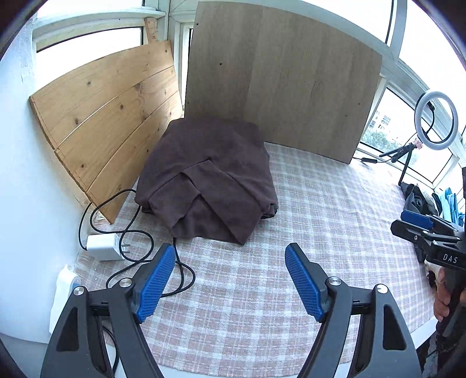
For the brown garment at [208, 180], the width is 258 mm.
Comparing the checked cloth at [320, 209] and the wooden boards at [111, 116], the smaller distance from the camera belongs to the wooden boards.
